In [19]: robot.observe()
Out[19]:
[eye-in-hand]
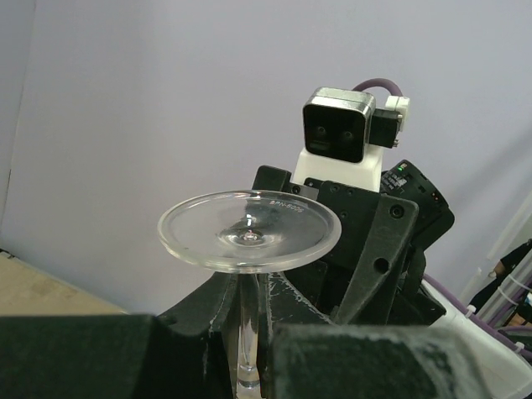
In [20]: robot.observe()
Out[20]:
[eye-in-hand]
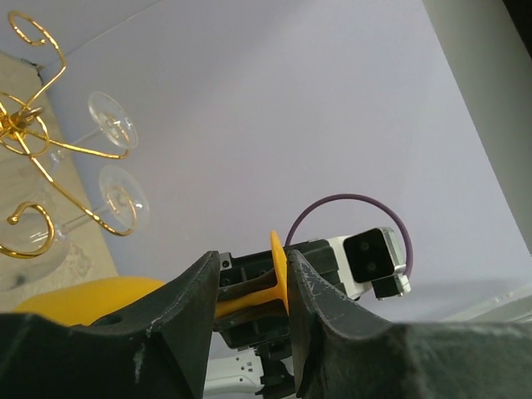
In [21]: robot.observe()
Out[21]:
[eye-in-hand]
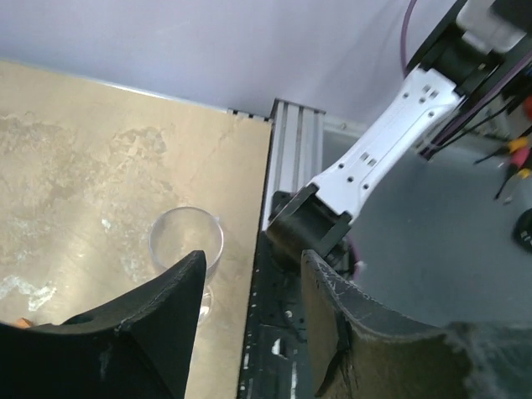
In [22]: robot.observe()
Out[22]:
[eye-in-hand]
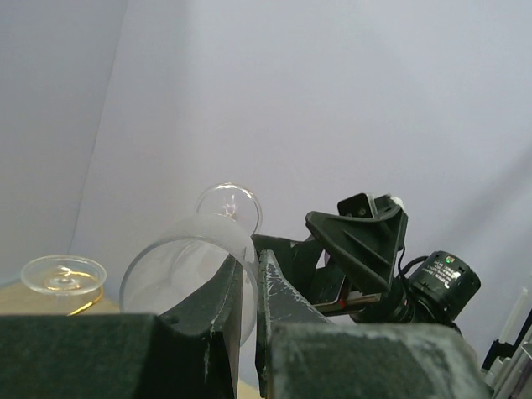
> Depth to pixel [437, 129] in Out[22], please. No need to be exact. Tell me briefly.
Roughly 63cm from the viewpoint.
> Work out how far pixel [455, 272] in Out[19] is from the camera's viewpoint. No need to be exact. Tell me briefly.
Roughly 70cm.
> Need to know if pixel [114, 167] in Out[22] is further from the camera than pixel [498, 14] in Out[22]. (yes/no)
Yes.
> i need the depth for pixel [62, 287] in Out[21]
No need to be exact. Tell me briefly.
Roughly 39cm from the viewpoint.
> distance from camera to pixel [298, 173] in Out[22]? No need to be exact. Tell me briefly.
The depth is 71cm.
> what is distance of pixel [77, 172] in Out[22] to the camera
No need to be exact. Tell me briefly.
84cm from the camera.
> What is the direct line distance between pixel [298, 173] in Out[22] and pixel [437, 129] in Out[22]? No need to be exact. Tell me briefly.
Estimated: 29cm.
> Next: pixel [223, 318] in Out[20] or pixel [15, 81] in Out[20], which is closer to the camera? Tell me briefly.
It's pixel [223, 318] in Out[20].
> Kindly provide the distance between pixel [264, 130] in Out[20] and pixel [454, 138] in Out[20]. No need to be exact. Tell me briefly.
Close to 45cm.
